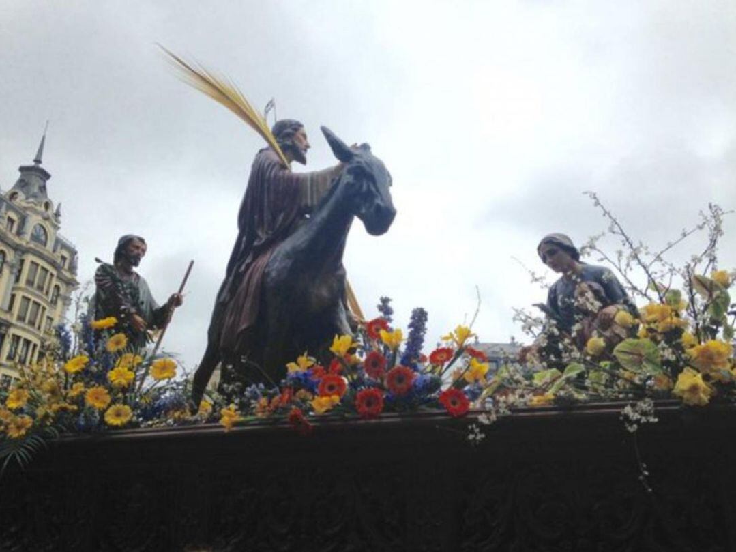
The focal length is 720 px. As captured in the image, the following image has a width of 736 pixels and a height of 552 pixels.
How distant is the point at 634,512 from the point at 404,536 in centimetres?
107

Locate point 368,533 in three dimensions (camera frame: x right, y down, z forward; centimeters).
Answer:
(0, 128, 358)

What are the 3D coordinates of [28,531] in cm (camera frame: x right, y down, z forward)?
(-209, 157, 444)

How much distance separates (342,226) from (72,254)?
218 ft

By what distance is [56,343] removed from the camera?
5.30m

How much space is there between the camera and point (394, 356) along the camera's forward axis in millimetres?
4188

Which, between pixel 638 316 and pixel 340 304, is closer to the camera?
pixel 638 316

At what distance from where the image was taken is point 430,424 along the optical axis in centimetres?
350

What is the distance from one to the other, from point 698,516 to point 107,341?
392 cm

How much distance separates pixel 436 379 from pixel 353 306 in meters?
3.29

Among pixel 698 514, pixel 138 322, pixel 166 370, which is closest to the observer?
pixel 698 514

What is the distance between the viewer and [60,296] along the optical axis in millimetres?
63456

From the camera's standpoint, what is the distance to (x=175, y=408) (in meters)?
4.93

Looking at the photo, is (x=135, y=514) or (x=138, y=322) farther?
(x=138, y=322)

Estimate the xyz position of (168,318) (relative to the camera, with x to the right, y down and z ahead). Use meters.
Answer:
(-1.99, 0.43, 7.17)

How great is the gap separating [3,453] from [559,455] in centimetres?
326

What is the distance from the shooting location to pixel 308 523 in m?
3.73

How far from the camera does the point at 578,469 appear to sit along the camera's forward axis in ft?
11.1

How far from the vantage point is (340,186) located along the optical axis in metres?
5.78

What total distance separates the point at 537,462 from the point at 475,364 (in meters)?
0.64

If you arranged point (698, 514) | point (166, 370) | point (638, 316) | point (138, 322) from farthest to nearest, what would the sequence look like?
point (138, 322) → point (166, 370) → point (638, 316) → point (698, 514)

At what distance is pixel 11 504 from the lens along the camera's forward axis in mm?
4581
